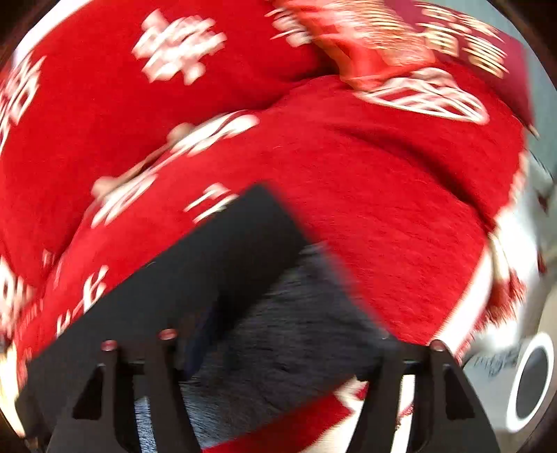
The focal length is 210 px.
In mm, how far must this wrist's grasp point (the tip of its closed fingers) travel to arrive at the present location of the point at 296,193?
118

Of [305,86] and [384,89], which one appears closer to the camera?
[384,89]

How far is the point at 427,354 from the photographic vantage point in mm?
63

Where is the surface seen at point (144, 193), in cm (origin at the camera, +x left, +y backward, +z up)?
(21.5, -30.8, 7.2)

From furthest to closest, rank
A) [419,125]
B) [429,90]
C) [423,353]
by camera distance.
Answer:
[429,90] > [419,125] > [423,353]

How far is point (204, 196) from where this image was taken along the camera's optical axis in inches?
9.67

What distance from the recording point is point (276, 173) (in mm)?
240

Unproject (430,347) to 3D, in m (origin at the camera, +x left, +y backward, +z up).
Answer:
(-0.067, -0.065, -0.047)

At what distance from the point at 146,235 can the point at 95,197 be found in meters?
0.249

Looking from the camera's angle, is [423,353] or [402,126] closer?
[423,353]

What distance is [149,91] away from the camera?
0.282m

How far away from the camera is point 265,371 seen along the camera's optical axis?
0.100 meters

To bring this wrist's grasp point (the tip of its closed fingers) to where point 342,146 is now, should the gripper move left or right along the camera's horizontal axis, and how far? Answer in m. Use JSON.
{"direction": "right", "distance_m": 0.089}

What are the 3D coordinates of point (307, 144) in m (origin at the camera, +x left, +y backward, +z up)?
(-0.046, -0.267, 0.124)

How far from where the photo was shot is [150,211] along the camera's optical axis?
26.4cm

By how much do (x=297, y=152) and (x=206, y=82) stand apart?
267 mm

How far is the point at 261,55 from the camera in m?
0.345

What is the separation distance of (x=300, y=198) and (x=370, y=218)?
0.071 meters

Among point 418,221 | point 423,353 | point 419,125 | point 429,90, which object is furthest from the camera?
point 429,90

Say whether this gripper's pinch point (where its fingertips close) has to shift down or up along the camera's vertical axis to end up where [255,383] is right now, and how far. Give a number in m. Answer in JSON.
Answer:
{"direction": "down", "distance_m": 0.044}

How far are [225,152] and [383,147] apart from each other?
0.227 meters

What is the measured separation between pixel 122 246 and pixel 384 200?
0.320m

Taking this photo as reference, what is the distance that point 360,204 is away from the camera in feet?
0.634

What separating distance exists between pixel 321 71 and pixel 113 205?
56.9 centimetres

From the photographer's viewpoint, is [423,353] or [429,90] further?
[429,90]

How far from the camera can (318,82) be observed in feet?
1.343

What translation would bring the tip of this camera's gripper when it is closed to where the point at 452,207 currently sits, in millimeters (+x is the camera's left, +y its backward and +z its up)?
(-196, -46, 69)
